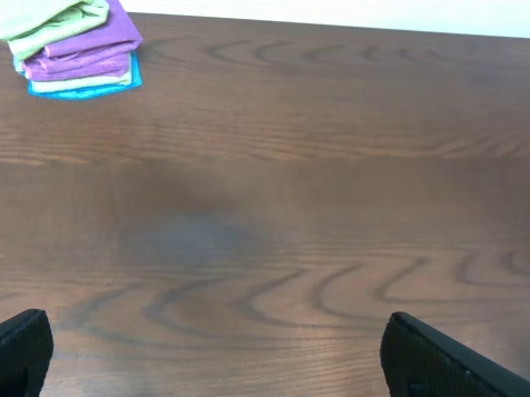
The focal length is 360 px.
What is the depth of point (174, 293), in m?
0.45
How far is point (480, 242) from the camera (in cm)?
55.5
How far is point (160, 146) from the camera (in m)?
0.55
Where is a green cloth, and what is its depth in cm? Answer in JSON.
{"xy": [33, 22], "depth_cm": 46.5}
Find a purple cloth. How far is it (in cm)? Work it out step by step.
Position in the image: (68, 57)
Opposite edges: (56, 79), (132, 24)
Size in pixels = sqrt((132 - 56)**2 + (79 - 24)**2) = 94 px
Real size ~ 13.8 cm
Distance = focal length * real size / size in pixels = 360 * 13.8 / 94 = 52.9 cm
